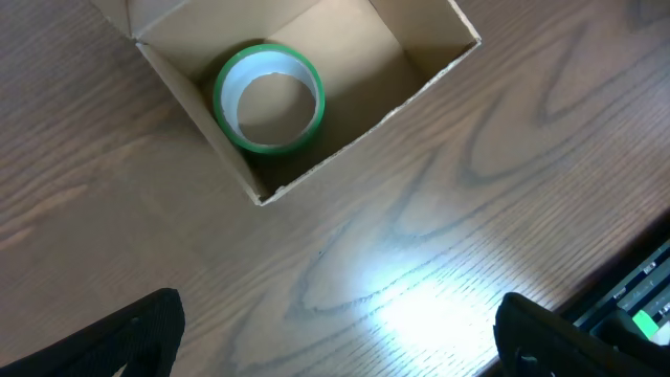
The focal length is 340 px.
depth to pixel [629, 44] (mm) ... 341
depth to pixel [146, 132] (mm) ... 320
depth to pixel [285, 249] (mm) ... 325
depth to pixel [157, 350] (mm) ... 89
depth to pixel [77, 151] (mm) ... 317
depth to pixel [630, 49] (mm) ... 341
